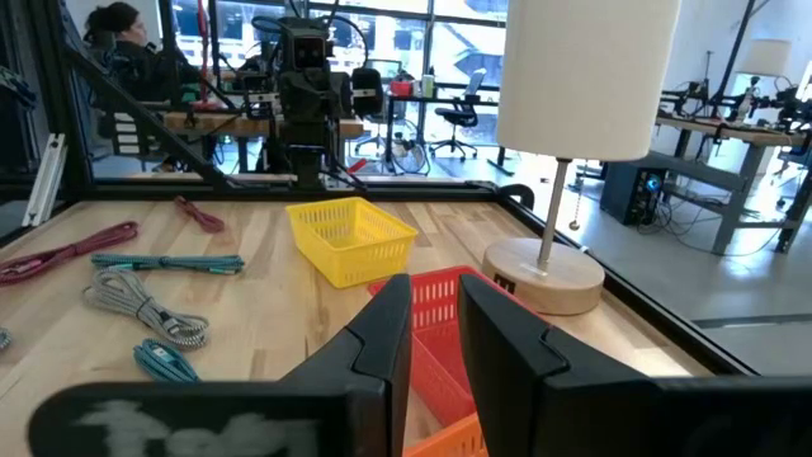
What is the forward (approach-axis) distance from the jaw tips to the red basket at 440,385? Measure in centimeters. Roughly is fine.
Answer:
13cm.
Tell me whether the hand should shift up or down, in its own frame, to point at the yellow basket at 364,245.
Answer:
Down.
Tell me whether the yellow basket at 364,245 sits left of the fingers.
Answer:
Yes.
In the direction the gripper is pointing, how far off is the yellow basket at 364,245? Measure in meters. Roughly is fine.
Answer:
0.33m.
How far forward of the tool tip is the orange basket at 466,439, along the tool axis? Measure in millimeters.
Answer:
67mm.
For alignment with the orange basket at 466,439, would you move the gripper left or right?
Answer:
Right.
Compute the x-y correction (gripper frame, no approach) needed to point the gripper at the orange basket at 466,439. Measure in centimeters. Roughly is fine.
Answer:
Right by 2cm, then down by 13cm.
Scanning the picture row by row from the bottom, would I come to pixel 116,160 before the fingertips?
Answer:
No.
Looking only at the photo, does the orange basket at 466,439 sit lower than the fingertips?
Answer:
Yes.
